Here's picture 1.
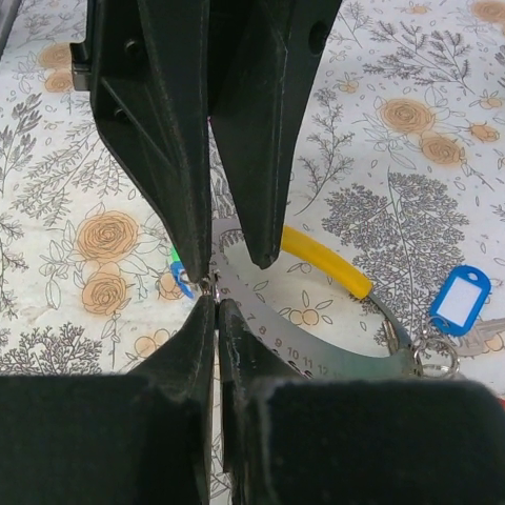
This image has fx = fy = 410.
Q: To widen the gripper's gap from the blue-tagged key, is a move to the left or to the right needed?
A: Left
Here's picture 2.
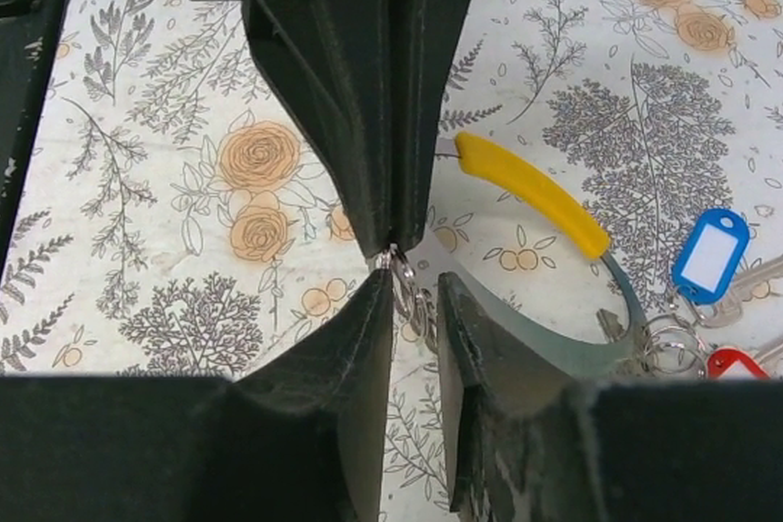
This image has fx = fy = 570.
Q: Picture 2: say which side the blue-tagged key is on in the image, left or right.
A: Right
